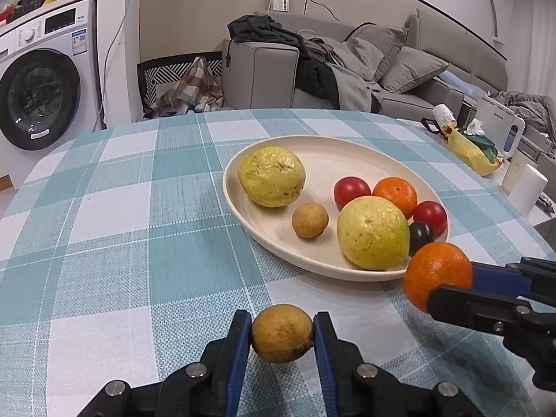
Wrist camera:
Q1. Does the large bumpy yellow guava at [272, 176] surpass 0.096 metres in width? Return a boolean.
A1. False

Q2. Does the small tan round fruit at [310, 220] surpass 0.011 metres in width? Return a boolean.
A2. True

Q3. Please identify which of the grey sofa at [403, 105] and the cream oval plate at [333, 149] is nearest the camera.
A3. The cream oval plate

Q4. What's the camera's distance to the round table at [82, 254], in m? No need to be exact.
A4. Around 0.17 metres

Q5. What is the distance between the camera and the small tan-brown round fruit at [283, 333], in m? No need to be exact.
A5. Around 0.11 metres

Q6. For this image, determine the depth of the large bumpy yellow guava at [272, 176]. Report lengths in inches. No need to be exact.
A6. Around 7 inches

